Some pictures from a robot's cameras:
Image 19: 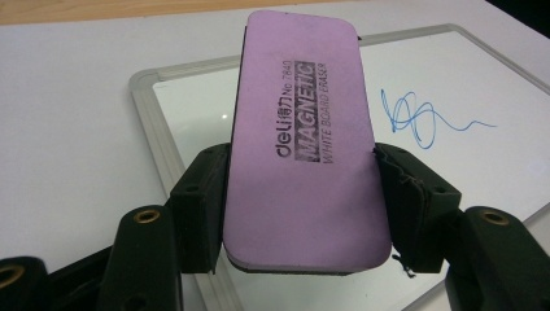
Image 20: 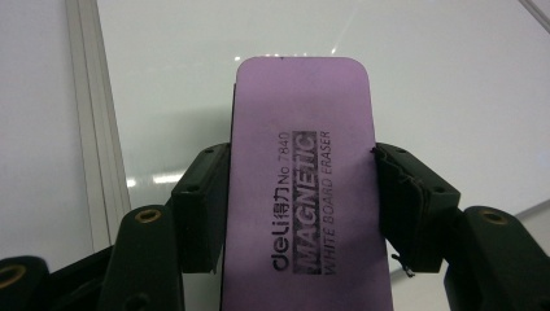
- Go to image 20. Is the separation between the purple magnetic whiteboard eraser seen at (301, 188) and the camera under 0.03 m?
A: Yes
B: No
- B: No
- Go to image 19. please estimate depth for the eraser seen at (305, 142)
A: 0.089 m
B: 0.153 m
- A: 0.089 m
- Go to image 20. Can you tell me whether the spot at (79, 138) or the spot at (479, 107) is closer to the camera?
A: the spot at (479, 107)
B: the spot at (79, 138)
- B: the spot at (79, 138)
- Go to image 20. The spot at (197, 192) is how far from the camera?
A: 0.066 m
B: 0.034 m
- A: 0.066 m
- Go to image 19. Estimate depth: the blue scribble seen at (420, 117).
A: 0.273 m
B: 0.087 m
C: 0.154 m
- A: 0.273 m
